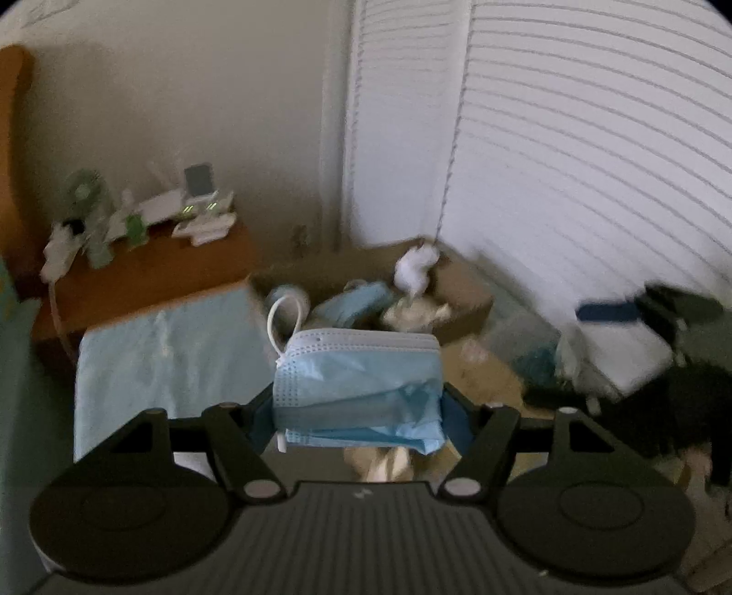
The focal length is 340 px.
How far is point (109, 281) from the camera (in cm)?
51.8
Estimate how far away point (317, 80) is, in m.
0.77
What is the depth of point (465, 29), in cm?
37.4
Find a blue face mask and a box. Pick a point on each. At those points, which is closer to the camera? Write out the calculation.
Blue face mask: at (344, 387), depth ≈ 13.0 cm
Box: at (456, 283), depth ≈ 39.0 cm
Depths: 13.0 < 39.0
Closer: blue face mask
